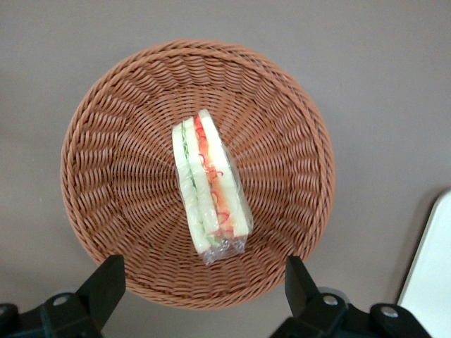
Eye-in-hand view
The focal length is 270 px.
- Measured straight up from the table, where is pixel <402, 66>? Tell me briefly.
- It's 0.0 centimetres up.
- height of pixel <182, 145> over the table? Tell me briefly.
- It's 6.4 centimetres up.
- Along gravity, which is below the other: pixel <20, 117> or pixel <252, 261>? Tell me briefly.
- It's pixel <20, 117>.
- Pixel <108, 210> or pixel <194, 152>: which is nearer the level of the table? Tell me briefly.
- It's pixel <108, 210>.
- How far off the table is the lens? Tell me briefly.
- The camera is at 34.1 centimetres.
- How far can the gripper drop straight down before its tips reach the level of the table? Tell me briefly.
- The drop is 18.7 centimetres.
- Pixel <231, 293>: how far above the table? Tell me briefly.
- It's 5.1 centimetres up.
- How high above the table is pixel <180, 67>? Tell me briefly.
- Its height is 3.8 centimetres.
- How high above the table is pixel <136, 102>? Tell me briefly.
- Its height is 1.7 centimetres.
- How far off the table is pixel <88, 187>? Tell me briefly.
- It's 3.7 centimetres up.
